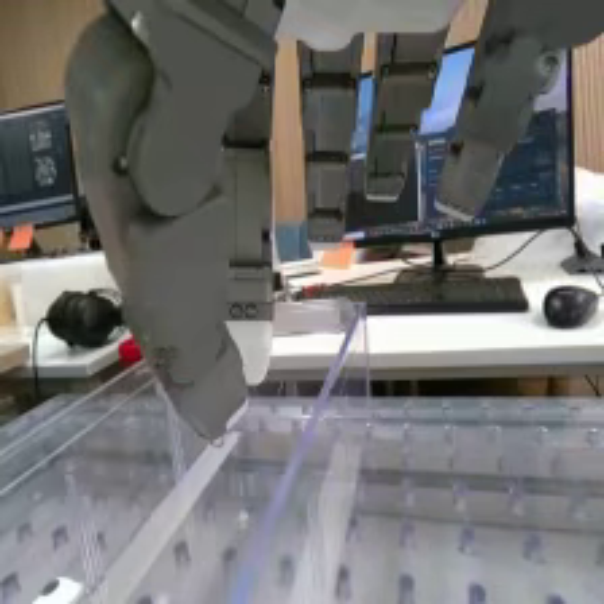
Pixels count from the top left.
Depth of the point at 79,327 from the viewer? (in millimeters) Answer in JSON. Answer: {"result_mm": 749}
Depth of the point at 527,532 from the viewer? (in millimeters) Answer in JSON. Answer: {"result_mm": 155}
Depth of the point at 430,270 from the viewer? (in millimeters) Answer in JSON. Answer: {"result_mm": 925}
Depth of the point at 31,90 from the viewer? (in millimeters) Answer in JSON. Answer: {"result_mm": 2716}
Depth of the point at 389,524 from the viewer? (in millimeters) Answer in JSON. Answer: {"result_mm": 169}
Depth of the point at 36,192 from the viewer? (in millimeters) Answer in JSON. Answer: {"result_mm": 1367}
